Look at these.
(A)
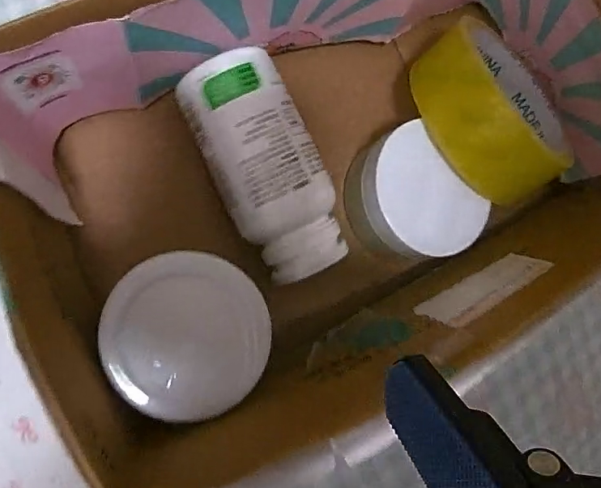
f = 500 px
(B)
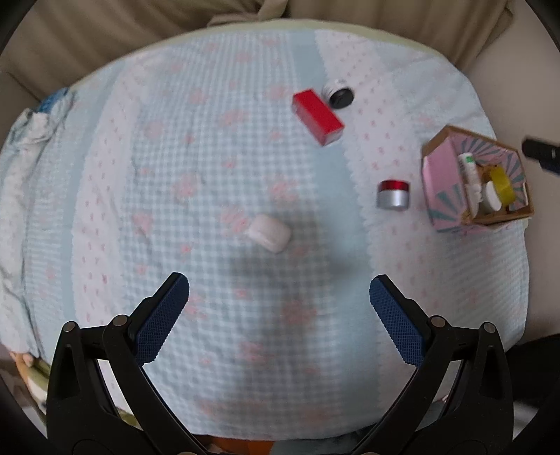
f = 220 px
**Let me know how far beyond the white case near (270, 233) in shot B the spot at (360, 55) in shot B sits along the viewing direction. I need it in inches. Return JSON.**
{"value_in": 4.0}

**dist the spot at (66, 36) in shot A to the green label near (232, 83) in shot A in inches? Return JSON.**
{"value_in": 3.0}

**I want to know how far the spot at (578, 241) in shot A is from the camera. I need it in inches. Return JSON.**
{"value_in": 8.8}

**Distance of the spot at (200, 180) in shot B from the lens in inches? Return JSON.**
{"value_in": 13.2}

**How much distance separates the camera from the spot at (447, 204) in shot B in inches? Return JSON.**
{"value_in": 11.5}

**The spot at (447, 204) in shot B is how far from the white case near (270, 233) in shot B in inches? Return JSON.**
{"value_in": 12.2}

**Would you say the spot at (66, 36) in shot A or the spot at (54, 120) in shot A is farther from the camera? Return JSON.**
{"value": "spot at (54, 120) in shot A"}

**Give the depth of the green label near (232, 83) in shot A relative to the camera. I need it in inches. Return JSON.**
{"value_in": 8.1}

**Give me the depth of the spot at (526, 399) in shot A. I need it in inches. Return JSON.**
{"value_in": 11.3}

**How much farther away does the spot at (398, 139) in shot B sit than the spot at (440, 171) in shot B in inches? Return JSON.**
{"value_in": 2.3}

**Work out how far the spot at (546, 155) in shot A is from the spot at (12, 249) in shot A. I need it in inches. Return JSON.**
{"value_in": 9.0}

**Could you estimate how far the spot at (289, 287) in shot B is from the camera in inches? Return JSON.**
{"value_in": 11.7}

